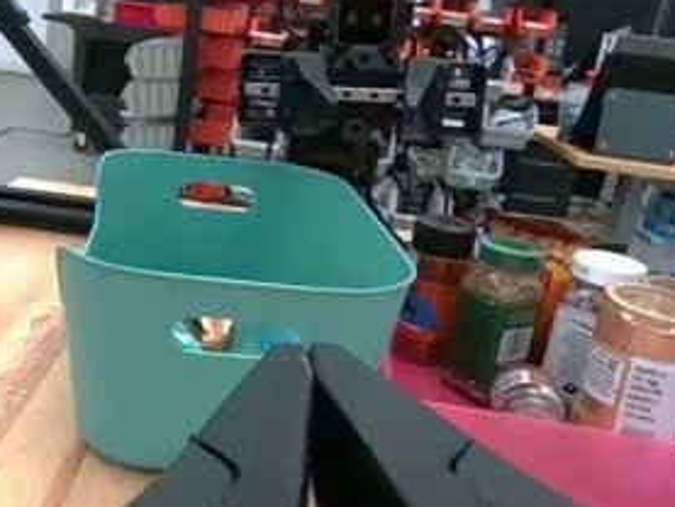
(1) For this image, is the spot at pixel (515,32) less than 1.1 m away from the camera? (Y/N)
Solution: N
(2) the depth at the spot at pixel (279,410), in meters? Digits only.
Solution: 0.081
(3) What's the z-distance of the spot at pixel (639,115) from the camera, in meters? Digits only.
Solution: 2.366
